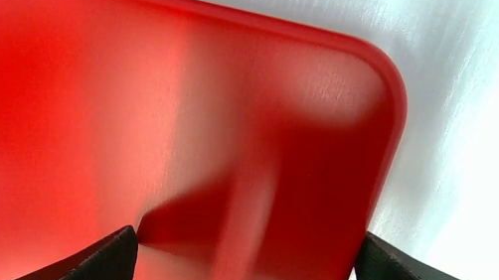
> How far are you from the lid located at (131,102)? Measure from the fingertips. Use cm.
6.4 cm
